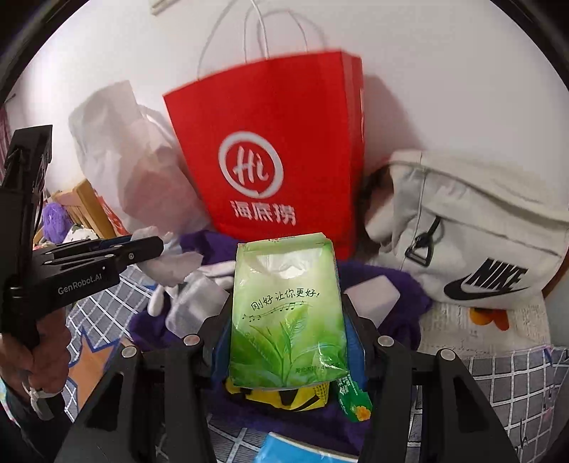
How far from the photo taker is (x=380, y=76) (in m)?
0.208

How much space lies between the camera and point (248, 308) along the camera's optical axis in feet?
0.313

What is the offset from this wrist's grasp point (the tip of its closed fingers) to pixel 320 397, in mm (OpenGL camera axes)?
(27, -104, -33)

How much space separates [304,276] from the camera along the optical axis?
4.09 inches

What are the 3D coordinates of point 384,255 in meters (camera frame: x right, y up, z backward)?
(0.135, -0.019, -0.288)

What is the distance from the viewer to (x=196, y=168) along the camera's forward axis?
0.901ft

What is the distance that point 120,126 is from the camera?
0.670ft

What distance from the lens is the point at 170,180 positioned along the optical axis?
1.031ft

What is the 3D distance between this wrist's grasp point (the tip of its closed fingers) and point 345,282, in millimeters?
158

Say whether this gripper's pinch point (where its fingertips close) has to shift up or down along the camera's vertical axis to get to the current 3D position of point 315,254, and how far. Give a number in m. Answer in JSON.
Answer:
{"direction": "up", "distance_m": 0.030}

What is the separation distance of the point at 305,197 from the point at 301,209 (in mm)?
18

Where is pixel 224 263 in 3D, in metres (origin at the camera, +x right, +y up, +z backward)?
(-0.087, -0.029, -0.290)

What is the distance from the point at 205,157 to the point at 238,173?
5.3 centimetres

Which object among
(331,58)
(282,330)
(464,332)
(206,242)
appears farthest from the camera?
(206,242)

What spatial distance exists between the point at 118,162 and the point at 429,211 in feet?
1.310

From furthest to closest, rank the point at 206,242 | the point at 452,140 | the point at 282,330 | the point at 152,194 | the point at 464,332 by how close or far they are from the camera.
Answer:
the point at 206,242, the point at 152,194, the point at 452,140, the point at 464,332, the point at 282,330

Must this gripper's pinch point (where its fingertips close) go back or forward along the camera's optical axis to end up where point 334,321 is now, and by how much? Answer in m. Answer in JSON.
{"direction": "back", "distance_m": 0.038}

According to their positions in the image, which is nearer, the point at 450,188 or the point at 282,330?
the point at 282,330

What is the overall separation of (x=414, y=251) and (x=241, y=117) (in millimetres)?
243

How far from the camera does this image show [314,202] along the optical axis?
0.242 meters

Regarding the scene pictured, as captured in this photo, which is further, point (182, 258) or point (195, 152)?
point (195, 152)

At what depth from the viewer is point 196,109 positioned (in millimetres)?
206

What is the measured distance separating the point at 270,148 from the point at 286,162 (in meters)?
0.022

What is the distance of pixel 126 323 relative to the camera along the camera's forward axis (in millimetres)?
275

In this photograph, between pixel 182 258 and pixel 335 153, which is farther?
pixel 335 153

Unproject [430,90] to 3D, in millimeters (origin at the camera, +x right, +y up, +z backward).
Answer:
(187, 200, -192)

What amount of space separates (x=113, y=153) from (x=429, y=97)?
44.0cm
